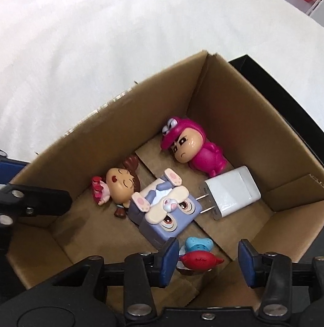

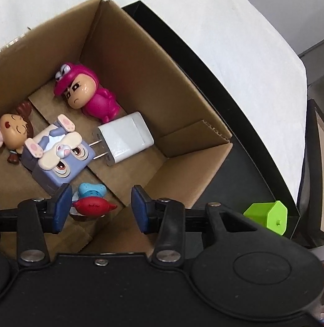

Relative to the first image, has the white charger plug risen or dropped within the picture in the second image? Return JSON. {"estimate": "risen"}
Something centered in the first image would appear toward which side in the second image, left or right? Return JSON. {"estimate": "left"}
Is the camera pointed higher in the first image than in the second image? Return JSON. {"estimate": "yes"}
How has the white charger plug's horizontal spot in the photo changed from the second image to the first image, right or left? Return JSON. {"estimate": "right"}
